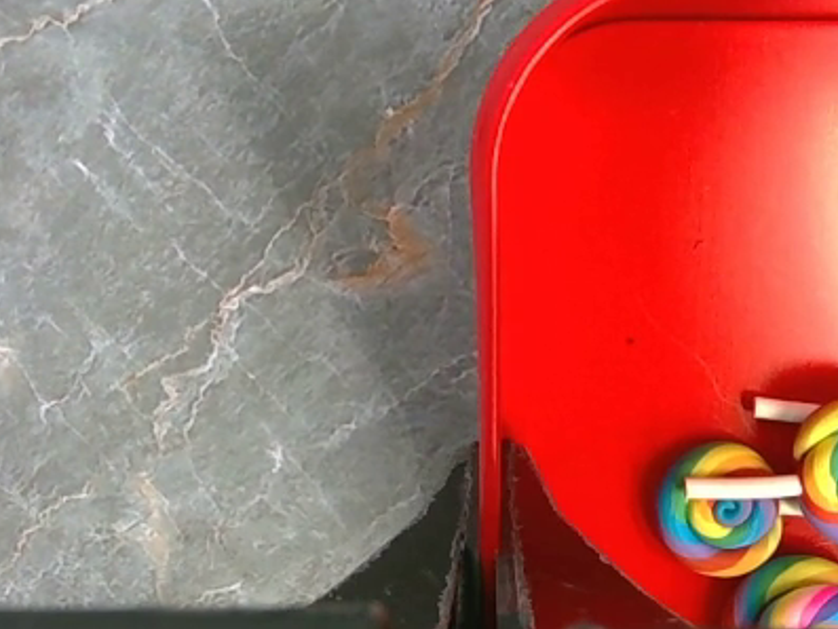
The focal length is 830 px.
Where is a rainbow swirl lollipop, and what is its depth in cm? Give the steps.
Position in the image: (716, 537)
Edges: (662, 525), (762, 500)
Span in the image = √((762 − 662)² + (525 − 500)²) = 103 px
True span ≈ 1.8 cm
Distance from the camera = focal length × true span ÷ span in the image = 830 × 1.8 ÷ 103 = 14.5 cm
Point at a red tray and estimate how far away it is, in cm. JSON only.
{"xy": [750, 167], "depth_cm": 13.9}
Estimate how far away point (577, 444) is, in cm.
15.2
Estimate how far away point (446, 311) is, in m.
0.153
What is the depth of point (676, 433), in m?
0.151
